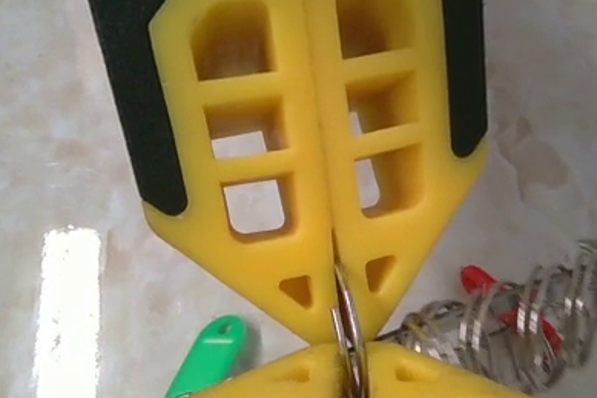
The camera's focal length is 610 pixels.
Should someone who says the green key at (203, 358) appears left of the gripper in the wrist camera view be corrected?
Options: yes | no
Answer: no
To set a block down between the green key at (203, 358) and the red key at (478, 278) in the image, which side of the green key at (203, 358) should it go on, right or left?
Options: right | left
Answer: right
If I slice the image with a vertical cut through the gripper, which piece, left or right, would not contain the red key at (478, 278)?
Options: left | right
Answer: left
